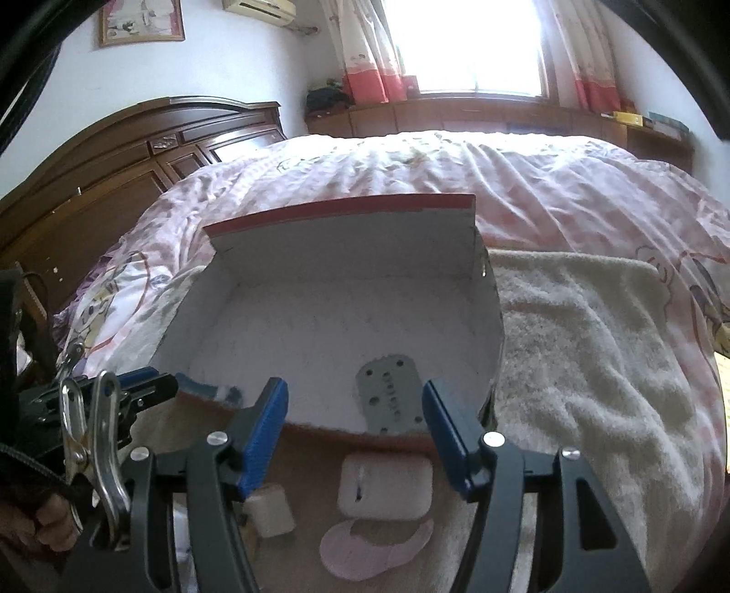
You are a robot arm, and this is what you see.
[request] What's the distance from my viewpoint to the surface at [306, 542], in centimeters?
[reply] 13.3 cm.
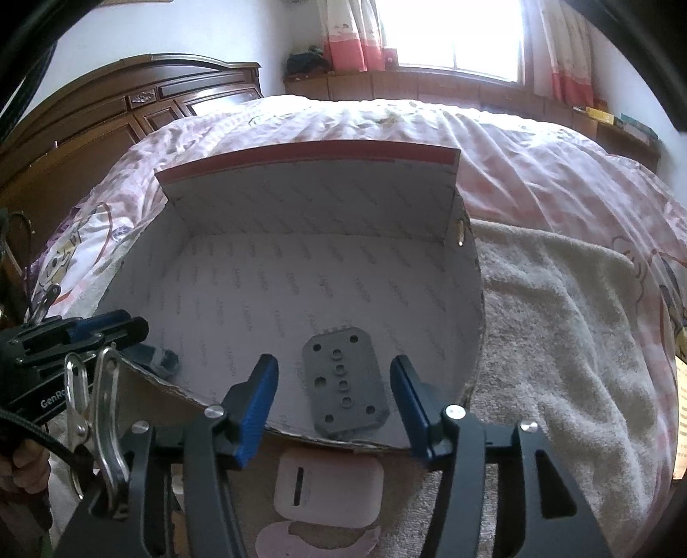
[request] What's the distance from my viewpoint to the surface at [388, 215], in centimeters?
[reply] 19.4 cm.
